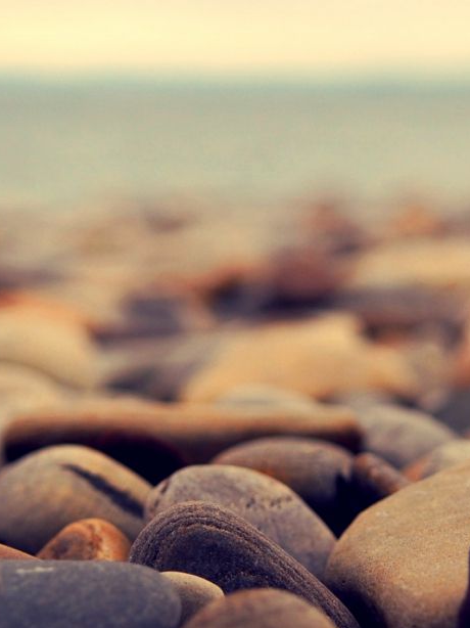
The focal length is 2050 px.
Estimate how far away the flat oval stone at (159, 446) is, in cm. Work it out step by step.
Endpoints: (0, 437), (360, 448)
True span: about 11.0 cm
Span in pixels = sqrt((360 - 0)^2 + (448 - 437)^2) = 360 px
Distance from the camera = focal length * true span / span in pixels = 2050 * 11.0 / 360 = 62.6 cm
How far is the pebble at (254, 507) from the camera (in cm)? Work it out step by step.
Endpoints: (156, 486), (335, 545)
True span: about 5.1 cm
Span in pixels = sqrt((335 - 156)^2 + (545 - 486)^2) = 188 px
Distance from the camera = focal length * true span / span in pixels = 2050 * 5.1 / 188 = 55.6 cm
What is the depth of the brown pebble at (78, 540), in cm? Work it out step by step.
Endpoints: (36, 554), (129, 556)
True span: about 2.5 cm
Span in pixels = sqrt((129 - 36)^2 + (556 - 554)^2) = 93 px
Distance from the camera = focal length * true span / span in pixels = 2050 * 2.5 / 93 = 55.1 cm
